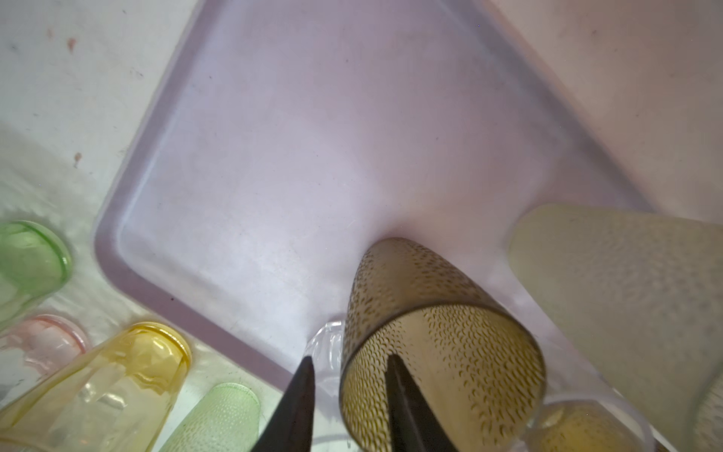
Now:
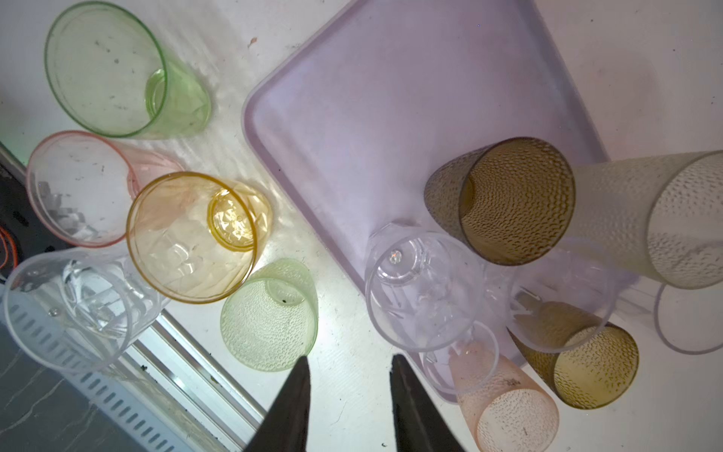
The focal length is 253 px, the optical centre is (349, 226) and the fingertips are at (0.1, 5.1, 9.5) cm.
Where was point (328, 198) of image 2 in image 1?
[242, 314]
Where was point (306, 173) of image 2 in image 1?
[205, 293]
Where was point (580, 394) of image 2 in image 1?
out of view
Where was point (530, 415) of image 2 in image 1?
out of view
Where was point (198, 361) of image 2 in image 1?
out of view
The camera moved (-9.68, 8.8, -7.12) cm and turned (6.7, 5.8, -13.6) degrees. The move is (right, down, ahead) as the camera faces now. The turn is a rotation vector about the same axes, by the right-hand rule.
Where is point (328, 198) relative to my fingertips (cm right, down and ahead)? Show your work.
Same point in image 1: (242, 314)
Lens distortion: small
With the camera's turn undone = (242, 314) rotated by (-6.7, -5.8, 13.6) degrees = (181, 320)
Disparity in x = 181 - 328 = -147 px
Pixels from centre = 181 - 349 = -168 px
Depth = (focal length * move right - pixels from centre * move ahead) / disparity = (253 * (-9.68) - (-168) * (-7.12)) / (-147) = (-2449.04 - 1196.16) / (-147) = -3645.2 / (-147) = 24.8 cm
Right of the camera ≈ -2.1 cm
Down from the camera ≈ -2.5 cm
From the fingertips = (right, down, depth) - fingertips = (-2.1, -2.5, 24.8) - (0.1, 5.1, 9.5) = (-2.2, -7.6, 15.3) cm
Between the fingers? no
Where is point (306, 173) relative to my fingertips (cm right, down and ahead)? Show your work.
Same point in image 1: (205, 293)
Lens distortion: small
With the camera's turn undone = (205, 293) rotated by (-6.7, -5.8, 13.6) degrees = (147, 288)
Disparity in x = 147 - 306 = -159 px
Pixels from centre = 147 - 349 = -202 px
Depth = (focal length * move right - pixels from centre * move ahead) / disparity = (253 * (-9.68) - (-202) * (-7.12)) / (-159) = (-2449.04 - 1438.24) / (-159) = -3887.28 / (-159) = 24.4 cm
Right of the camera ≈ -4.1 cm
Down from the camera ≈ -4.8 cm
From the fingertips = (right, down, depth) - fingertips = (-4.1, -4.8, 24.4) - (0.1, 5.1, 9.5) = (-4.2, -9.9, 14.9) cm
Between the fingers? no
